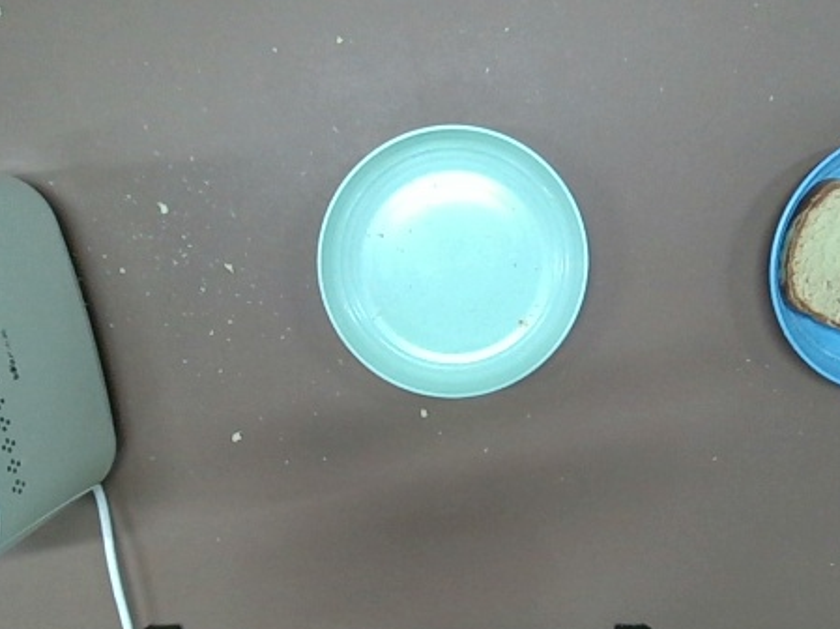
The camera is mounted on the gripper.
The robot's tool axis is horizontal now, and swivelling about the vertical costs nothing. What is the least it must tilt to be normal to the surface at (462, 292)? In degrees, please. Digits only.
90

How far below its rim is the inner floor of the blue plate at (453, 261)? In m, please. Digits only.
0.014

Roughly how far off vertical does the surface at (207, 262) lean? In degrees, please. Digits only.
90

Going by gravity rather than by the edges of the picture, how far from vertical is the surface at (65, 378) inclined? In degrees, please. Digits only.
2

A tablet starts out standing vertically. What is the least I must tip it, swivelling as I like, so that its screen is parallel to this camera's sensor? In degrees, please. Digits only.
83

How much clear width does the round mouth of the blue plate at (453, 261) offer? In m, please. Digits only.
0.185

